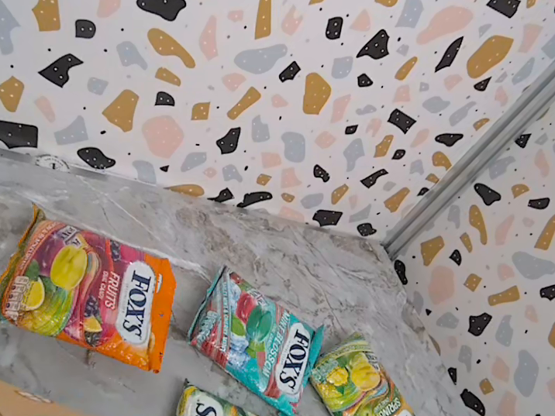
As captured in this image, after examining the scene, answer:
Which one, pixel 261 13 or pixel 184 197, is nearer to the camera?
pixel 261 13

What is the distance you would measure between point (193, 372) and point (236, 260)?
186 mm

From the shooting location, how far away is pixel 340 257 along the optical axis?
33.08 inches

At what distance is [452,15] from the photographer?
0.700 m

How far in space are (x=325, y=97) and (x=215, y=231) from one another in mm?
225

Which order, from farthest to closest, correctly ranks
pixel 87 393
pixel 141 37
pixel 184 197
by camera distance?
pixel 184 197, pixel 141 37, pixel 87 393

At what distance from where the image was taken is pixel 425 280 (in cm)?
94.0

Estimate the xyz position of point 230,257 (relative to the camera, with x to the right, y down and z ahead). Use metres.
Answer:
(-0.065, 0.065, 0.683)

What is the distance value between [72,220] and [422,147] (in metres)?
0.547

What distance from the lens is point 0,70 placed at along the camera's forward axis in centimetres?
55.1

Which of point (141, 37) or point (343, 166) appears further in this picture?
point (343, 166)

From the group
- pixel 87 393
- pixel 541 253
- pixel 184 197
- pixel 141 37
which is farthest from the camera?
pixel 541 253

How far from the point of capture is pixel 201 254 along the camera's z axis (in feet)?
2.148

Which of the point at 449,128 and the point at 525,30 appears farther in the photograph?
the point at 449,128

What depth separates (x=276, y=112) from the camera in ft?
2.345

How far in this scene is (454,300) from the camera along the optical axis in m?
0.890

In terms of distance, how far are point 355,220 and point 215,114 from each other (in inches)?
13.99

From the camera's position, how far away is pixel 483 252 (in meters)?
0.871

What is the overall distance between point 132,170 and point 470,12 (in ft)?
1.565

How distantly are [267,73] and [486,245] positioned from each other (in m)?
0.459

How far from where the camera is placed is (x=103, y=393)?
45.4 centimetres

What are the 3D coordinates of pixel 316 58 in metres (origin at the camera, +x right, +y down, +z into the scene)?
(0.046, -0.171, 0.678)

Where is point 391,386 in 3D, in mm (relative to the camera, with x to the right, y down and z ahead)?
(140, 211, 642)
